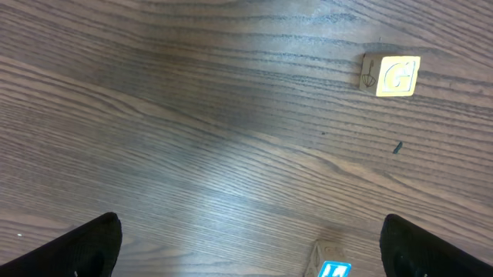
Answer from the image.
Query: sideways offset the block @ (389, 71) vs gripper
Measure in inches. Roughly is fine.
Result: right 4 inches
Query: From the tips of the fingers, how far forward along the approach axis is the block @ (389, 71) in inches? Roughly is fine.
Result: 5 inches
